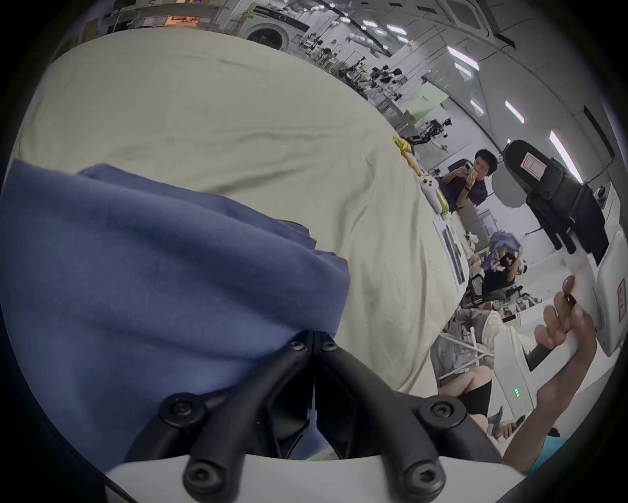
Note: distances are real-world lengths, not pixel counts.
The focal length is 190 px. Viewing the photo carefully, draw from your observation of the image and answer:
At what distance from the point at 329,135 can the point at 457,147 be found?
17.495 feet

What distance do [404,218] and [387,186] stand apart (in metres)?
0.064

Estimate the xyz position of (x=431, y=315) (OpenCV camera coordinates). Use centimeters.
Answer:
(18.3, 9.9, 24.4)

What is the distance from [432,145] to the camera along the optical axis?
343.7 cm

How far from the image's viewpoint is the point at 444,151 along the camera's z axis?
3.442 meters

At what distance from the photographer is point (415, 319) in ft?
0.697

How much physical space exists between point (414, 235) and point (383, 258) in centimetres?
13.3

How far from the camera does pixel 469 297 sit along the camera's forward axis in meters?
1.894

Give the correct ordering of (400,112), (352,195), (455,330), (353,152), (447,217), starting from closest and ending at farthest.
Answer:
(352,195), (353,152), (447,217), (455,330), (400,112)

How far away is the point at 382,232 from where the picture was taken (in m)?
0.228

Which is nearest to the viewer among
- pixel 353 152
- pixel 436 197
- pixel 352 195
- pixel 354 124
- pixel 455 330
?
pixel 352 195

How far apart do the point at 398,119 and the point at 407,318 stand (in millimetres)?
6379

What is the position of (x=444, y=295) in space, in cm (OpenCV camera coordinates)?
(25.6, 8.6, 30.3)

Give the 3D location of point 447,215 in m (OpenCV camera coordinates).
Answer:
(0.550, -0.149, 0.629)

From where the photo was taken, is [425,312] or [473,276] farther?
[473,276]

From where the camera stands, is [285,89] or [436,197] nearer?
[285,89]

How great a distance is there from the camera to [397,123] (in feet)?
14.548

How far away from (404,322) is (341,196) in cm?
16.6

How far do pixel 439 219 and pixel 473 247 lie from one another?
236.8cm

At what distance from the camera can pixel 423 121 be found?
11.689 ft

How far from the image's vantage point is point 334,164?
0.223 m

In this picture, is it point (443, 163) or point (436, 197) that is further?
point (443, 163)

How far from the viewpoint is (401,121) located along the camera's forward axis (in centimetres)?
431.1
